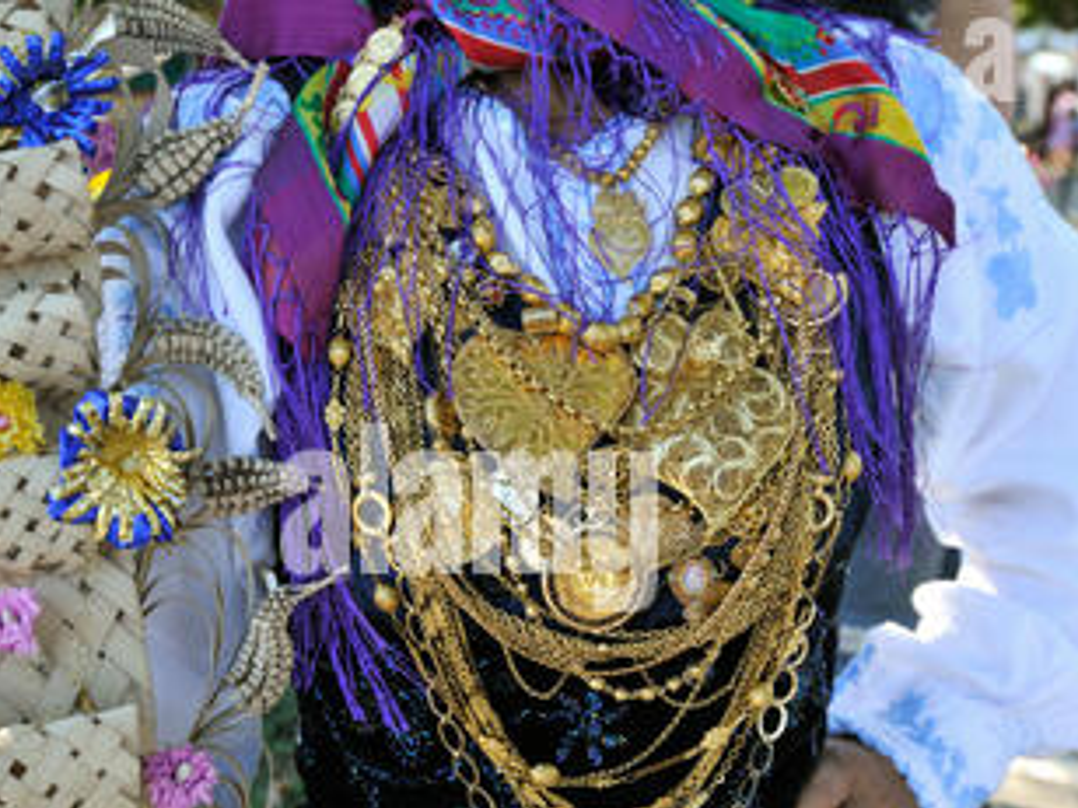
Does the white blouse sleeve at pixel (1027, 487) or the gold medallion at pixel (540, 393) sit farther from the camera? The white blouse sleeve
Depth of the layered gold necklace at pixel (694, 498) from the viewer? Roughly 948 mm
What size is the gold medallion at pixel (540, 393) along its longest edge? Roughly 89 mm
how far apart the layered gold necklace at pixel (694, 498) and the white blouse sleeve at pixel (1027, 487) Roughly 251 mm
